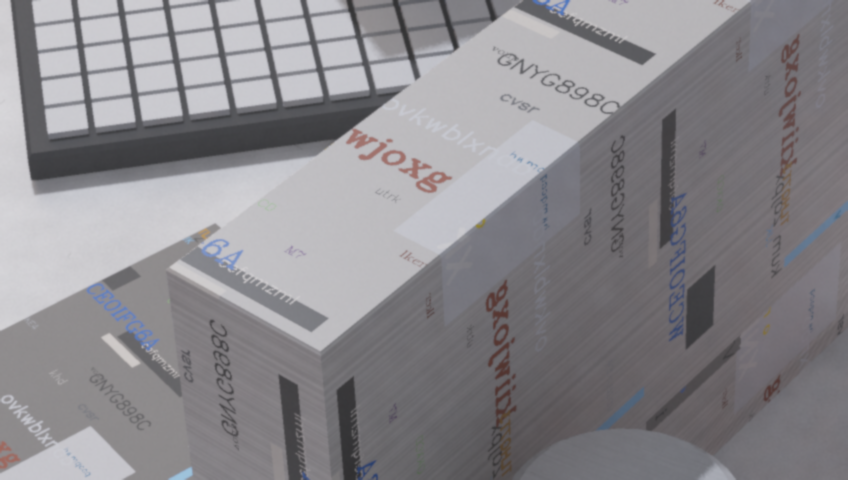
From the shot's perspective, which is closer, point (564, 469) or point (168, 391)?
point (564, 469)

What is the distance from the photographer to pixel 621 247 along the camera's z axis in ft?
2.963

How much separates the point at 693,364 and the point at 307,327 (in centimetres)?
22.0

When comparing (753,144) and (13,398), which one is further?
(13,398)

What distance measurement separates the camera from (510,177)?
2.769ft

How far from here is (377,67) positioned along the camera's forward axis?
1.176 metres

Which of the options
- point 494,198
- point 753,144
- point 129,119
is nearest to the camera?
point 494,198

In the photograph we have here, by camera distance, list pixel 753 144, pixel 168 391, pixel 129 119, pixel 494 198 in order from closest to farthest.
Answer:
pixel 494 198
pixel 753 144
pixel 168 391
pixel 129 119

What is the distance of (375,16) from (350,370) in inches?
16.46

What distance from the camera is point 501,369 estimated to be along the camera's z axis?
87.4cm

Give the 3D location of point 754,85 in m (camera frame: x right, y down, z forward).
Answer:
(0.107, -0.050, 0.930)

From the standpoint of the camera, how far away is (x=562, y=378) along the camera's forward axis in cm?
90.8

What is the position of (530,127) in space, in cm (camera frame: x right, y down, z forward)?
(3.2, -3.4, 86.2)

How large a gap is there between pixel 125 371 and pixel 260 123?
0.504 feet

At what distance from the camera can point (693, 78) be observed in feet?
2.937

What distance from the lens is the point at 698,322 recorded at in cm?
96.9

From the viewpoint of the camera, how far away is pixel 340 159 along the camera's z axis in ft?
2.800

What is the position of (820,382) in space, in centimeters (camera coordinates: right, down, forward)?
(14.4, 5.2, 105.0)

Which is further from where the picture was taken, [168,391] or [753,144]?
[168,391]

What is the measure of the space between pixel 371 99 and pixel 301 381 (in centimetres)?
37.4

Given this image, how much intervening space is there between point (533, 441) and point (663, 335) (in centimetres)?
6.9

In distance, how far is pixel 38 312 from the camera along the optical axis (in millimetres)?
1069

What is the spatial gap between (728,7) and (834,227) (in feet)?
0.485
